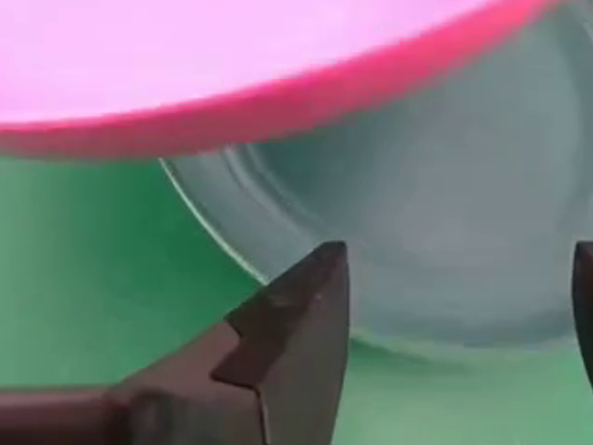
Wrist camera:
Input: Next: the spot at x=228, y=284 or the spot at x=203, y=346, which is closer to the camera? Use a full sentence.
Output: In this photo, of the spot at x=228, y=284 and the spot at x=203, y=346, the one closer to the camera is the spot at x=203, y=346.
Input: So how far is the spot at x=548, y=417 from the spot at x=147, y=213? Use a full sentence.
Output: The spot at x=548, y=417 and the spot at x=147, y=213 are 17.6 cm apart.
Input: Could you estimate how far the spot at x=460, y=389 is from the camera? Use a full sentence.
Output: The depth of the spot at x=460, y=389 is 23.4 cm.
